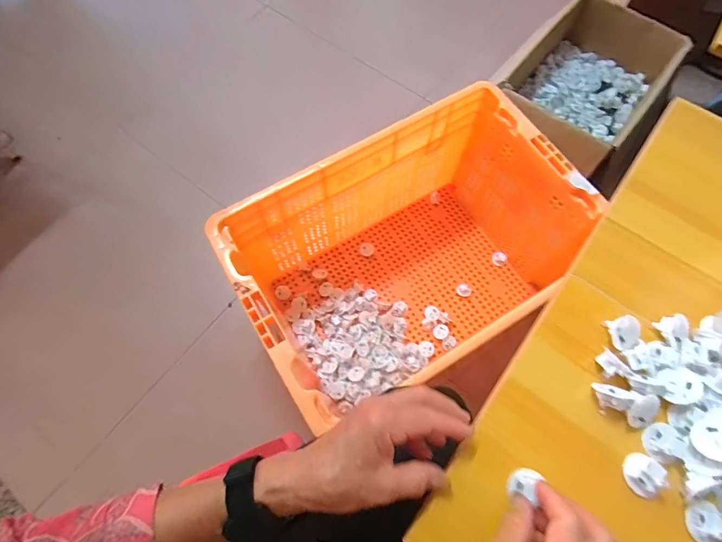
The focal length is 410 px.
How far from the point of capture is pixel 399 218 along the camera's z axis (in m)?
0.999

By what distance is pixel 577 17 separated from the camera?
1.156 meters

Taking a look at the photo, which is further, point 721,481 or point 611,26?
point 611,26

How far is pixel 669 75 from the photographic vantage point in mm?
1023

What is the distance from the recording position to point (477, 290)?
932mm

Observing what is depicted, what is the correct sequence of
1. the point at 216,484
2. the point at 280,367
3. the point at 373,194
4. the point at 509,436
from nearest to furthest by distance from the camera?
the point at 216,484
the point at 509,436
the point at 280,367
the point at 373,194

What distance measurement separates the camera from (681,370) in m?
0.366

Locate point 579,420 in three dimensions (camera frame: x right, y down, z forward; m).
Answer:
(0.198, 0.136, 0.369)

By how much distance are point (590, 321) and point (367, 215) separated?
0.607 meters

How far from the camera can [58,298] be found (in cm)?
126.3

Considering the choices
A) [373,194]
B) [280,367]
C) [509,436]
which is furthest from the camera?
[373,194]

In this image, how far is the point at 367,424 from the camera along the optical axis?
1.011ft

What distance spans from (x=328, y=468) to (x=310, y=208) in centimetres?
55.4

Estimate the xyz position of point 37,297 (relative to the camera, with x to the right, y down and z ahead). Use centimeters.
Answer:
(-94.6, 7.7, 119.1)

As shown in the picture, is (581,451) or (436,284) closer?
(581,451)

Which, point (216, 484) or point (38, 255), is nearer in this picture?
point (216, 484)

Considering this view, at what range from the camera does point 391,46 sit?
52.14 inches

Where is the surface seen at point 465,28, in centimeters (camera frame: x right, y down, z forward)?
(34.3, -79.8, 134.1)

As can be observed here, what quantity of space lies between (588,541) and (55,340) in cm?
149.2

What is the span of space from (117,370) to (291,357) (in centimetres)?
112.7

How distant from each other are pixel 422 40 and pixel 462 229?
2.451 feet

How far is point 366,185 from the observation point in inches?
32.34

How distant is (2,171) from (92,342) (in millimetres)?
573
